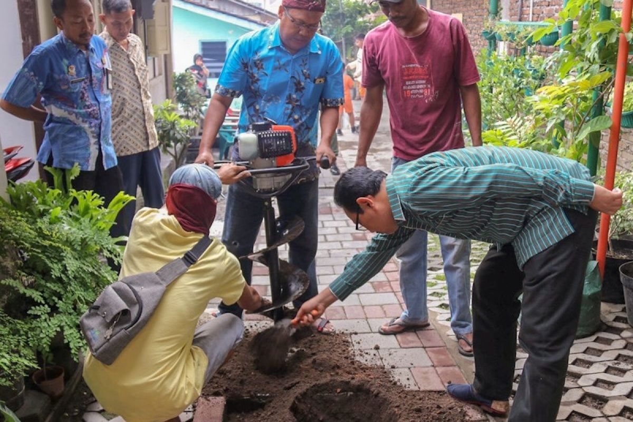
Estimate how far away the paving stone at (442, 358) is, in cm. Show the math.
Opposite edges: (425, 348), (454, 364)
Real size: about 21.4 cm
Size in pixels = sqrt((454 - 425)^2 + (364 - 348)^2) = 33 px
Focal length: about 640 px
Distance = focal length * real size / size in pixels = 640 * 21.4 / 33 = 415.0 cm
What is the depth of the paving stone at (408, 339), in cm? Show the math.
Opposite edges: (395, 335), (422, 346)
Real size: about 19.8 cm
Size in pixels = sqrt((422 - 395)^2 + (346 - 335)^2) = 29 px
Distance = focal length * real size / size in pixels = 640 * 19.8 / 29 = 437.0 cm
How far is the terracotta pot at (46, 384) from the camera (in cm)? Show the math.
Opposite edges: (52, 365), (52, 399)
Real size: about 17.9 cm
Size in pixels = 399 - 365 = 34 px
Distance = focal length * real size / size in pixels = 640 * 17.9 / 34 = 336.9 cm
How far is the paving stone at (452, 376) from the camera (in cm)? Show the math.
Opposite edges: (435, 368), (466, 382)
Real size: about 20.8 cm
Size in pixels = sqrt((466 - 435)^2 + (382 - 368)^2) = 34 px
Distance = focal length * real size / size in pixels = 640 * 20.8 / 34 = 391.5 cm
